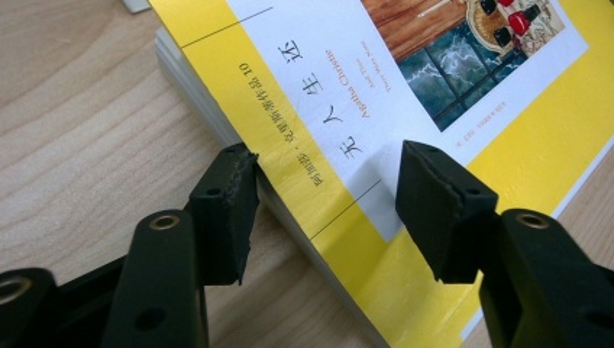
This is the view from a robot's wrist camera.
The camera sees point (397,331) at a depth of 4.0 in.
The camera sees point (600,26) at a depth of 6.7 in.
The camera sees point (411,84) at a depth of 4.8 in.
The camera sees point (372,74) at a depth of 4.5 in.
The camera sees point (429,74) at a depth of 4.9 in.
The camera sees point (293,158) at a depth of 3.6 in.
